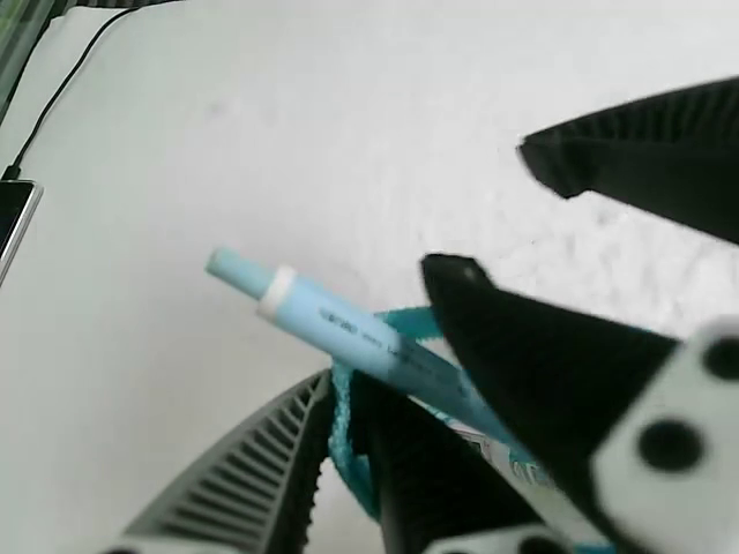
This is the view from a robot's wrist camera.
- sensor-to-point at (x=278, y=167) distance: 13 inches.
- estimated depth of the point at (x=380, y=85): 13 inches.
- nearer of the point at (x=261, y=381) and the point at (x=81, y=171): The point at (x=261, y=381).
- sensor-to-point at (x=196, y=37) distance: 14 inches.
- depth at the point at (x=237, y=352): 13 inches.
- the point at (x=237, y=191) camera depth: 13 inches.
